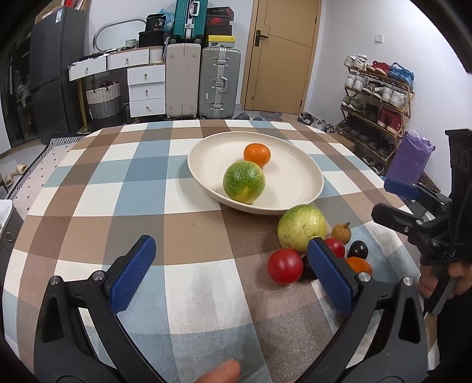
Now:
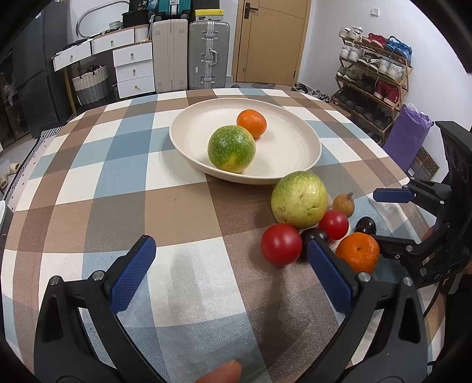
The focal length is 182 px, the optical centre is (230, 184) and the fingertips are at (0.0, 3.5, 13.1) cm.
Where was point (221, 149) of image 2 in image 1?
[236, 182]
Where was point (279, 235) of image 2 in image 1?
[284, 258]
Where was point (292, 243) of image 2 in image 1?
[295, 265]
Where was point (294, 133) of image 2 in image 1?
[299, 166]
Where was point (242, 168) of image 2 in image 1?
[253, 199]
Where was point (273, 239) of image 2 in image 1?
[278, 261]
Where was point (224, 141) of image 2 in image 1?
[238, 175]
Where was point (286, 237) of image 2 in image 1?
[289, 260]
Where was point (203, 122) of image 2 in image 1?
[218, 154]
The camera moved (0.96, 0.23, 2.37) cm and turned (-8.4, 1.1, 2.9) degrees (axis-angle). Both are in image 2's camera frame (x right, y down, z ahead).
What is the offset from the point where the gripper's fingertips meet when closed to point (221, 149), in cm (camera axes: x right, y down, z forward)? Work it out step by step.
Match in image 1: (236, 182)
Lens distortion: small
Corrected for the turn = (236, 182) rotated by (8.4, -1.1, -2.9) degrees = (232, 155)
Disparity in x = 232 − 221 = 11 px
Pixels from centre = 232 − 230 = 2 px
Depth = (focal length × move right − pixels from centre × move ahead) / disparity = (182 × 0.96 − 2 × 2.37) / 11 = (174.72 − 4.74) / 11 = 169.98 / 11 = 15.5 cm
Right of the camera = (x − centre x) × depth / focal length = (221 − 230) × 15.5 / 182 = -0.8 cm
Down from the camera = (y − centre y) × depth / focal length = (149 − 184) × 15.5 / 182 = -3.0 cm
Offset = (right, down, depth) − fingertips = (-0.8, -3.0, 15.5) − (0.0, 3.5, 13.1) = (-0.8, -6.5, 2.4) cm
Between the fingers? no
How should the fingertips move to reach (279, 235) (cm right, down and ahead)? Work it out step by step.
Match in image 1: (284, 258)
Lens distortion: small
Corrected for the turn = (284, 258) rotated by (8.4, -1.1, -2.9) degrees = (281, 226)
Disparity in y = 226 − 235 = -9 px, too small to triangulate
Depth by eye ≈ 12.1 cm
Right of the camera ≈ 3.4 cm
Down from the camera ≈ 3.6 cm
Offset = (right, down, depth) − fingertips = (3.4, 3.6, 12.1) − (0.0, 3.5, 13.1) = (3.4, 0.1, -1.0) cm
Between the fingers? maybe
